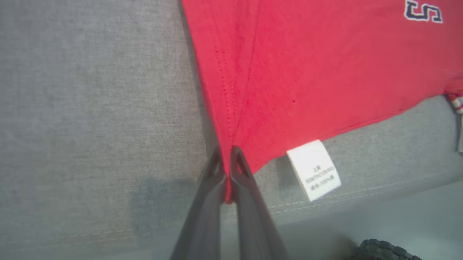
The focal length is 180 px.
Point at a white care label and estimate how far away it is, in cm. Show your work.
Location: (314, 169)
Opposite edges: (302, 145), (326, 193)
Size in the image = √((326 - 302)² + (193 - 145)²) = 54 px
Real size ≈ 3.3 cm
Depth = focal length × real size / size in the image = 180 × 3.3 / 54 = 11.0 cm
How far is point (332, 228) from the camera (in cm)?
14.3
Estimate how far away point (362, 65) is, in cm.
14.0
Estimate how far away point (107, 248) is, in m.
0.104
